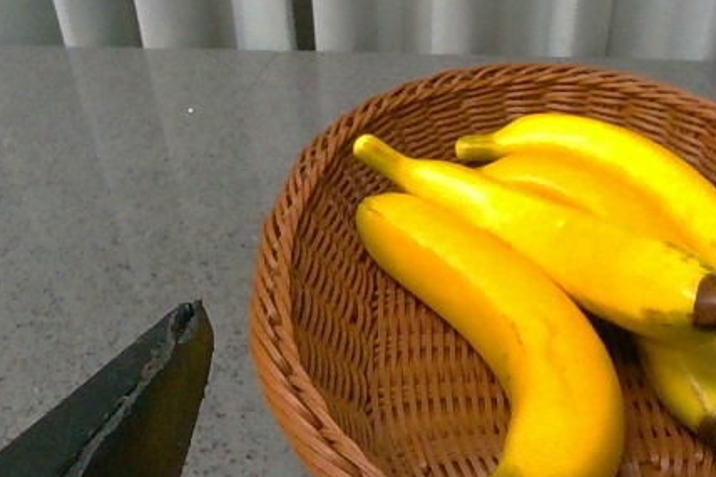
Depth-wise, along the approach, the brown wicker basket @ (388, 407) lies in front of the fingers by 4 inches.
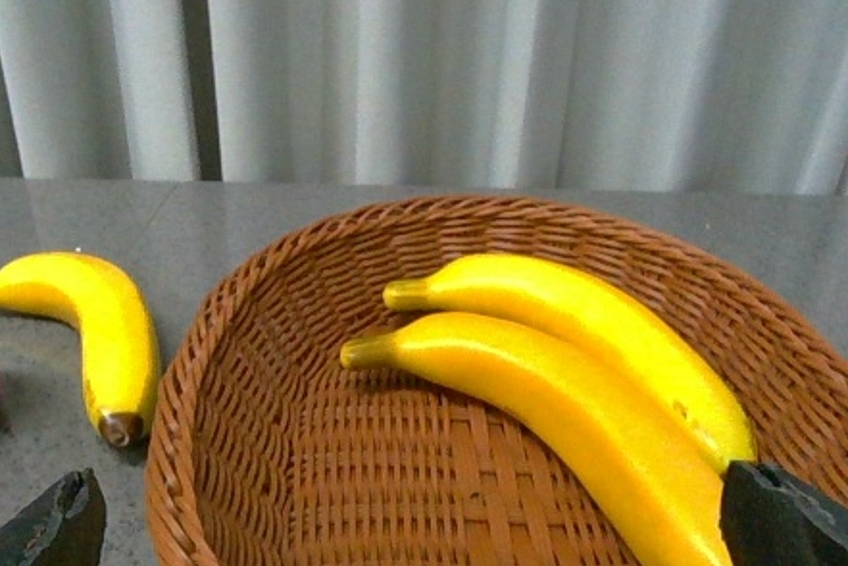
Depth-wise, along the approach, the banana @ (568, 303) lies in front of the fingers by 10 inches.
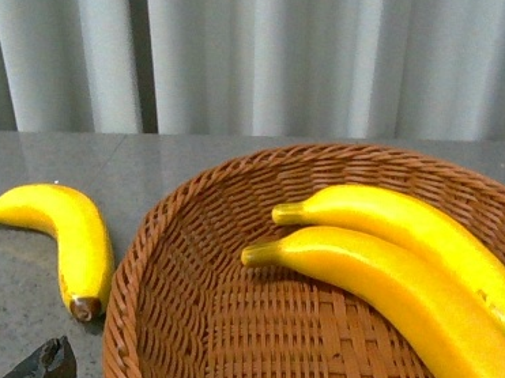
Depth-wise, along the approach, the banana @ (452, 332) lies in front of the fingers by 5 inches.
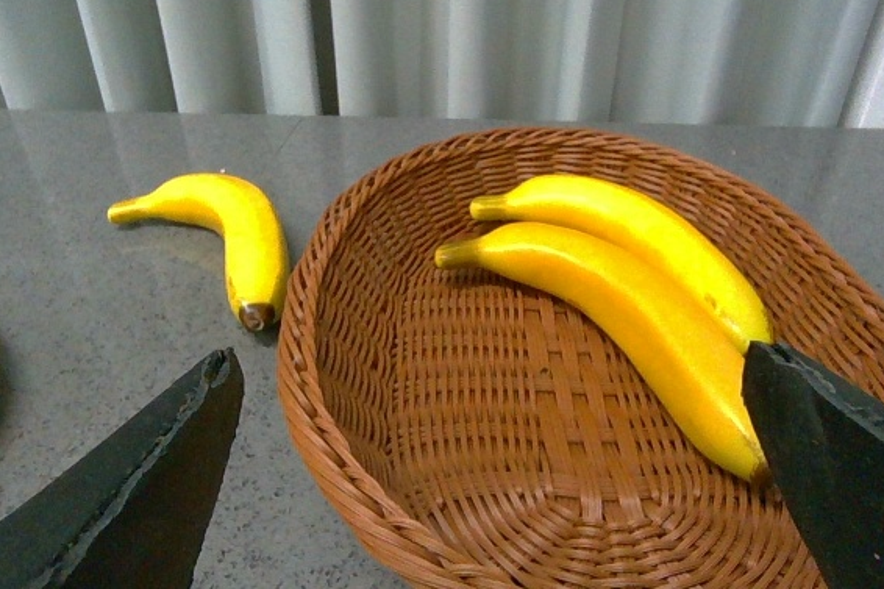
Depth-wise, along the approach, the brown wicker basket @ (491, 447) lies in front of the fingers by 4 inches.
